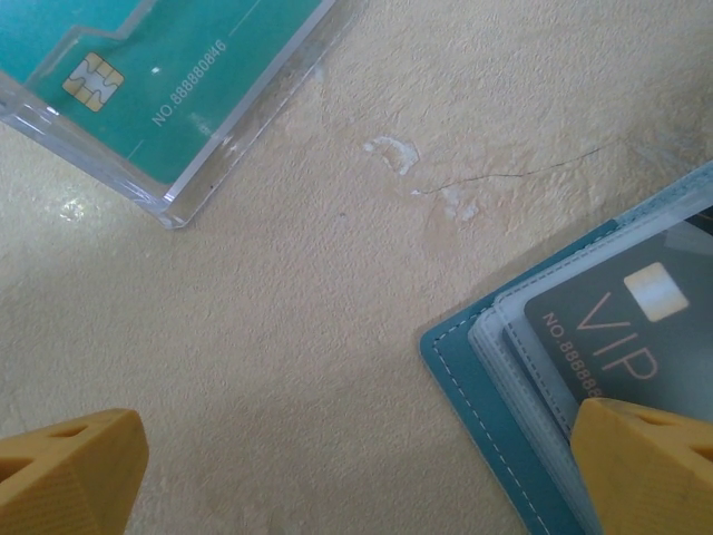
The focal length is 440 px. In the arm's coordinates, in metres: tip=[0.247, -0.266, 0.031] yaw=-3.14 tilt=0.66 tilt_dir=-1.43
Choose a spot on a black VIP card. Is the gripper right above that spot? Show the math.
Black VIP card: pixel (625, 329)
Spot straight below the gripper: (362, 412)
Gap right in the image ≈ 0.059 m
Gap up in the image ≈ 0.020 m
Image right, in the arm's axes = (cos(yaw), sin(yaw)) = (cos(-3.14), sin(-3.14)) = (-1.000, -0.002)
Image up, in the arm's axes = (-sin(yaw), cos(yaw)) = (0.002, -1.000)
Move = gap right × image right + gap up × image up = 0.059 × (-1.000, -0.002) + 0.020 × (0.002, -1.000) = (-0.059, -0.020) m
New position = tip + move = (0.247, -0.266) + (-0.059, -0.020) = (0.188, -0.286) m
Length of the move = √((-0.059)² + (-0.020)²) = 0.062 m
Lined up (within 0.02 m)? 0.062 ≥ 0.02, so no
